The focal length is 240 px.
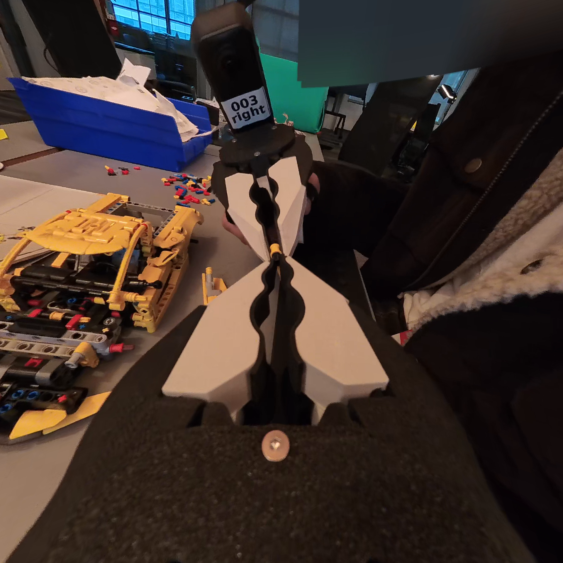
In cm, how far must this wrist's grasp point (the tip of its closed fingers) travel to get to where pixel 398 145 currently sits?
111.3

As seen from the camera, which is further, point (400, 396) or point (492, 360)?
point (492, 360)

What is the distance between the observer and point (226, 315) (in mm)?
89

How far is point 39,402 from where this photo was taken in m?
0.138

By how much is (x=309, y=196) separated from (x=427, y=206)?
136 millimetres

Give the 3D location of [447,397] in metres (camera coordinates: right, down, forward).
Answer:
(0.137, 0.096, 0.195)

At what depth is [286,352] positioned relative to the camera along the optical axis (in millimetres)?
204

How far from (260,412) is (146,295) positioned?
0.131 meters

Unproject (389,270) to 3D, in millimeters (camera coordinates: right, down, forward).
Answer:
(141, -14, 309)

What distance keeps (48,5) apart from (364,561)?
165.7cm

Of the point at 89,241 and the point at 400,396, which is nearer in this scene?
the point at 400,396

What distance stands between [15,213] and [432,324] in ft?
1.639

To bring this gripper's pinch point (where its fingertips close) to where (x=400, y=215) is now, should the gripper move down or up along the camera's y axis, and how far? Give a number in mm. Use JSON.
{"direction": "up", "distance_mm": 62}

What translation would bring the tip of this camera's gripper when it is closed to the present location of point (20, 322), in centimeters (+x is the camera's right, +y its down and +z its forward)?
(-17.9, 4.2, 0.9)

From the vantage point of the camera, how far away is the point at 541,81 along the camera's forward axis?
0.176 metres

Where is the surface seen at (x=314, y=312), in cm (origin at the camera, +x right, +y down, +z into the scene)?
(1.3, 1.2, 9.1)

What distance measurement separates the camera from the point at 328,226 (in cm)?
31.4

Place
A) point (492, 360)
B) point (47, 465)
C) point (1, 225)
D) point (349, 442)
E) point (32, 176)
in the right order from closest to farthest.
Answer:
point (349, 442)
point (47, 465)
point (492, 360)
point (1, 225)
point (32, 176)

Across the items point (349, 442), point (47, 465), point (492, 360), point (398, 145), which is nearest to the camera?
point (349, 442)

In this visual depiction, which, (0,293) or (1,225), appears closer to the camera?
(0,293)

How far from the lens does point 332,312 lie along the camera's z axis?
3.61 inches

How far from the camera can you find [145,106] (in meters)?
0.477

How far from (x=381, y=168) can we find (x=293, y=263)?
112.8 centimetres

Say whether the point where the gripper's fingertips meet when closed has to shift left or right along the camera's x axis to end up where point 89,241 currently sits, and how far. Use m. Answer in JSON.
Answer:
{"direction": "left", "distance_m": 0.152}

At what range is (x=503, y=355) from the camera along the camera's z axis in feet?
0.571

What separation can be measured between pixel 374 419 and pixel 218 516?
0.038m

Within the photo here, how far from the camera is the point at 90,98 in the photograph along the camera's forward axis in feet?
1.352
